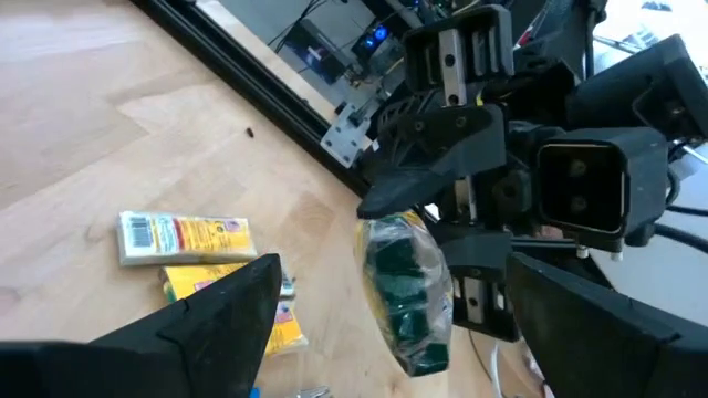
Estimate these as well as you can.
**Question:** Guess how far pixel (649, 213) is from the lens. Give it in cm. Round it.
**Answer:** 16 cm, roughly.

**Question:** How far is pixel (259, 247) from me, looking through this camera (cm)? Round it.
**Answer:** Maybe 31 cm.

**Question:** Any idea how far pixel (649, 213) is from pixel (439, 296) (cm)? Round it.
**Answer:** The distance is about 14 cm.

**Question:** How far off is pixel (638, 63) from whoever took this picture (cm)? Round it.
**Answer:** The camera is 20 cm from pixel (638, 63).

